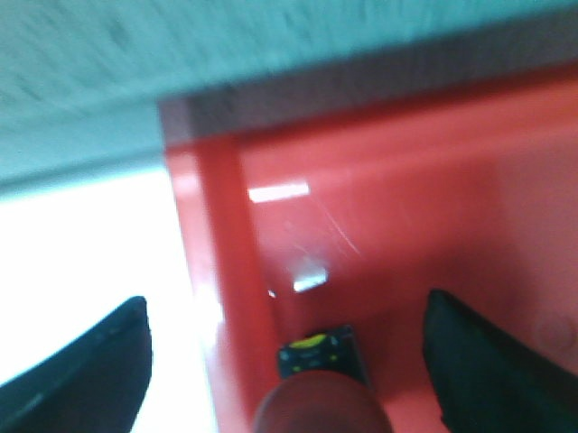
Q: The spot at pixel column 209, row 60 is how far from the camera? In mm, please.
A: 105mm.
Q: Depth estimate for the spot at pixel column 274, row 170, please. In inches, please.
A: 7.7in.
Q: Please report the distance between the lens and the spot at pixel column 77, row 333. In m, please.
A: 0.204m.
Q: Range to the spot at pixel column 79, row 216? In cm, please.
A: 20.7cm.
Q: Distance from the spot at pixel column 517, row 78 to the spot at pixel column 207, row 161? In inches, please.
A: 5.0in.
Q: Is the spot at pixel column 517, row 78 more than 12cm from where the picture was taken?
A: Yes.
